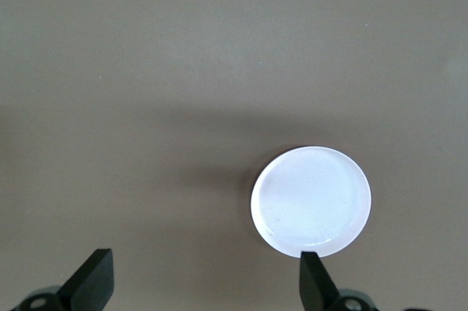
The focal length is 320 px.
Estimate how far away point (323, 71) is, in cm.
47.3
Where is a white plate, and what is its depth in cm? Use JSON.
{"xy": [311, 195], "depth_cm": 50.8}
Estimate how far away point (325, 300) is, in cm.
11.3
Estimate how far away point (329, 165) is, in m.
0.495
